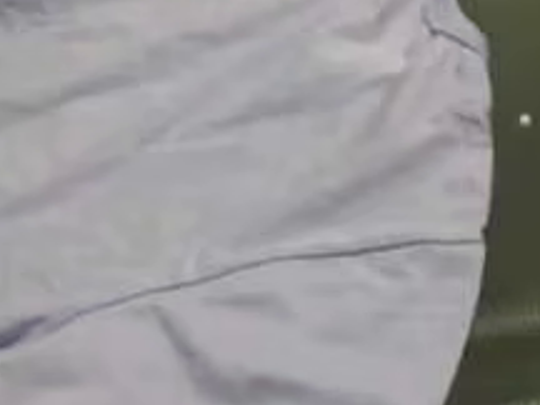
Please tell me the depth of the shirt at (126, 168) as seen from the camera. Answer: 38.9 cm
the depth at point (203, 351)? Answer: 29.4 cm
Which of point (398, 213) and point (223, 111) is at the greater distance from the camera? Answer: point (223, 111)
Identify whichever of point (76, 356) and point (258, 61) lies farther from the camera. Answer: point (258, 61)
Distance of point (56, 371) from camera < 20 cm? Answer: no
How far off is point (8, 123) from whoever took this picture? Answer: 44.1 cm
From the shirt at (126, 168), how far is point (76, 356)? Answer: 10.9 cm
